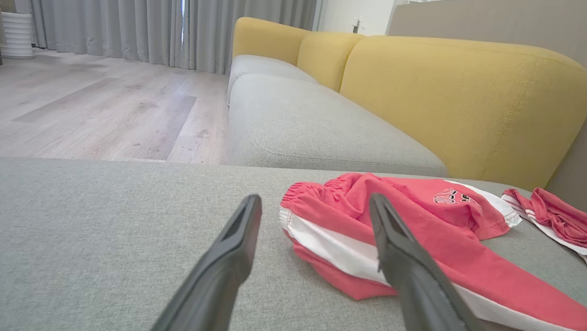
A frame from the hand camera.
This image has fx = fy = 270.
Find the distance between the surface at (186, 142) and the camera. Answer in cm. Roughly 137.1 centimetres
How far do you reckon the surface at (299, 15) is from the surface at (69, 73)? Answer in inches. Roughly 93.6 inches
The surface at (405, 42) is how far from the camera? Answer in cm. Roughly 112.5 centimetres
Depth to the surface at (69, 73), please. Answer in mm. Roughly 2190 millimetres
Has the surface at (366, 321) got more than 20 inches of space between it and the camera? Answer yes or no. No
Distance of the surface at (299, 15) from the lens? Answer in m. Roughly 3.311 metres
